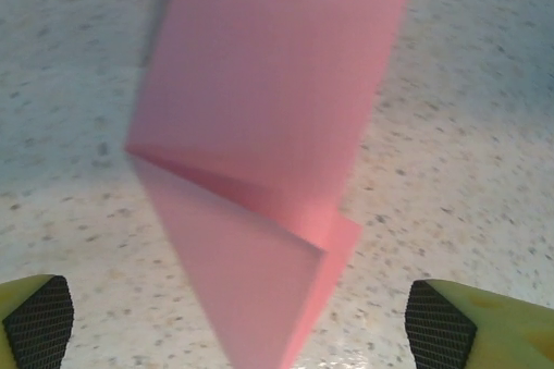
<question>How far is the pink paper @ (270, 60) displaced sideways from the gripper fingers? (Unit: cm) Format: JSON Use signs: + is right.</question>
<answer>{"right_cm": 1.4}</answer>
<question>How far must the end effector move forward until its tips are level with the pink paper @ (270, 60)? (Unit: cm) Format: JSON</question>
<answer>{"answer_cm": 12.9}</answer>
